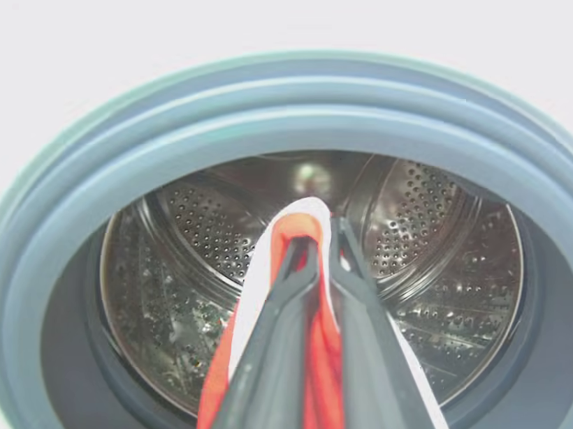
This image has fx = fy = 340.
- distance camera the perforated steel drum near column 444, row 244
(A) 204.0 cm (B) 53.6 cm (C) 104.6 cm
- (B)
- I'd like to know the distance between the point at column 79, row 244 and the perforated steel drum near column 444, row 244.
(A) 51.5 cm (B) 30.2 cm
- (A)
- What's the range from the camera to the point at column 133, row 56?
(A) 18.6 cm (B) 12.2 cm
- (B)
